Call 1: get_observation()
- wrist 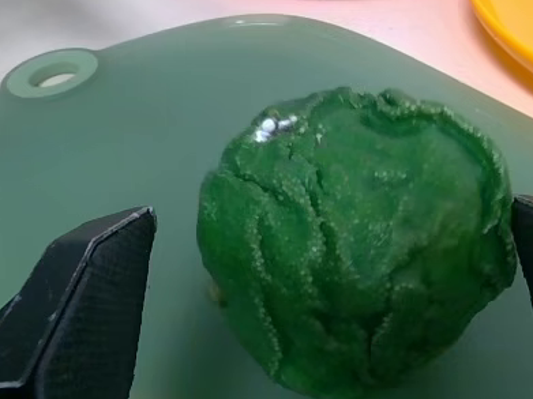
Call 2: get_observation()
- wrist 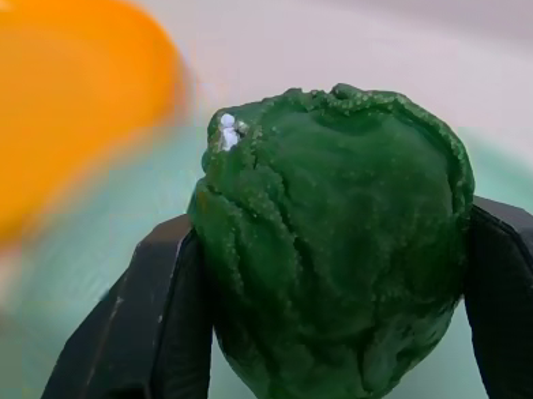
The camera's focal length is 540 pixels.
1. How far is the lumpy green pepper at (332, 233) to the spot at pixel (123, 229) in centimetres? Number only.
12.3
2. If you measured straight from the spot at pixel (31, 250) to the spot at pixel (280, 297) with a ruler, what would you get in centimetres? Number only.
13.4
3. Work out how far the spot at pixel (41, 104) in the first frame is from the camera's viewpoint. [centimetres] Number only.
19.8
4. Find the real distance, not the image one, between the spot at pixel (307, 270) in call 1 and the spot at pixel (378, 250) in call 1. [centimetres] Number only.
1.1
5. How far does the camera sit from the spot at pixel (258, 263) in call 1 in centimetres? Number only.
8.7
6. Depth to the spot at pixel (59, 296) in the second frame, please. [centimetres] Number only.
16.8
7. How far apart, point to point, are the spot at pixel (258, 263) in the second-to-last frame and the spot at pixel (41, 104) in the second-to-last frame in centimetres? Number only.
14.5
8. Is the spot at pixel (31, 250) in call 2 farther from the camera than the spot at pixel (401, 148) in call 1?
Yes.
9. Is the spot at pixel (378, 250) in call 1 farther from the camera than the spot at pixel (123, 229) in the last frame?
No.
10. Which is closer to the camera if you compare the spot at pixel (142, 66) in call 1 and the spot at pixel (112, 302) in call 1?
spot at pixel (112, 302) in call 1
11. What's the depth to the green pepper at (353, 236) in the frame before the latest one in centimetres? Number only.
8.4
